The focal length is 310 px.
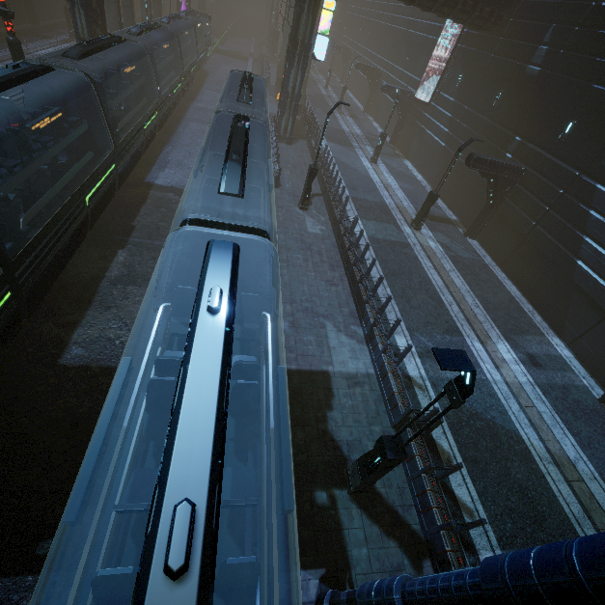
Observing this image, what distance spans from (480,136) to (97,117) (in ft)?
75.6

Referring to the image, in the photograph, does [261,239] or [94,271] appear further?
[94,271]

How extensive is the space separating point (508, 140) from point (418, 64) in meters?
18.3

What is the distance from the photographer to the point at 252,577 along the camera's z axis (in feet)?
11.5

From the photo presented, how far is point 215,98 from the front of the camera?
33.6 meters

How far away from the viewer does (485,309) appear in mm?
15553

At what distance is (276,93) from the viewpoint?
36.1 metres

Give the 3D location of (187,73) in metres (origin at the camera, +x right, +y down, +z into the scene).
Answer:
(-10.27, -20.46, 27.59)

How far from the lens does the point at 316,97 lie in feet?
135

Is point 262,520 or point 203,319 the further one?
point 262,520

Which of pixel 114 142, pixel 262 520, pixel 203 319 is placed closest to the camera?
pixel 203 319

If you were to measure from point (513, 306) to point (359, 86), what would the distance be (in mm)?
45374

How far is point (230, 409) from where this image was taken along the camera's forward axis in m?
4.97

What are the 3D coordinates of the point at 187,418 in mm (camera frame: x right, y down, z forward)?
(-1206, 1215, 3235)

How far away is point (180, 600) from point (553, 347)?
17749 mm

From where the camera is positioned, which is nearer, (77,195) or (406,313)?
(77,195)

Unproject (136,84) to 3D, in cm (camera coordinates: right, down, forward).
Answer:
(-870, -1144, 1616)

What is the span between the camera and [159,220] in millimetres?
15969

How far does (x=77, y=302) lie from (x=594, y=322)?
21.6 metres

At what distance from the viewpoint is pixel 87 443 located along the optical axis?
27.2ft

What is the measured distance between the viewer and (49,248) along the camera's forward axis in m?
9.59

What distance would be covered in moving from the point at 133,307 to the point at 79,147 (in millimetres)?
6892

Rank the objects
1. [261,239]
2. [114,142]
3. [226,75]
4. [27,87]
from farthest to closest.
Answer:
[226,75] > [114,142] > [27,87] > [261,239]
